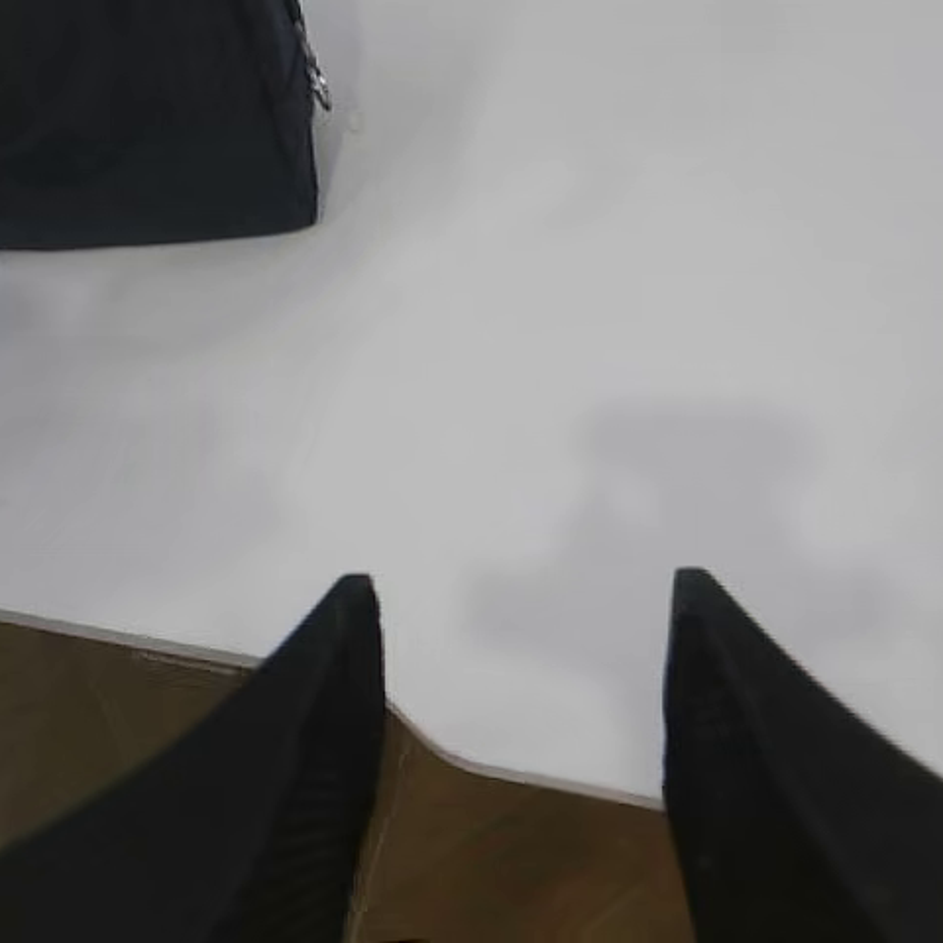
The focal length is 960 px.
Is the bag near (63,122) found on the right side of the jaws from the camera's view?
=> No
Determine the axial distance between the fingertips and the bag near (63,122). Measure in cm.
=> 38.5 cm
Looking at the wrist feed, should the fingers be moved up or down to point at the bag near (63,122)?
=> Up
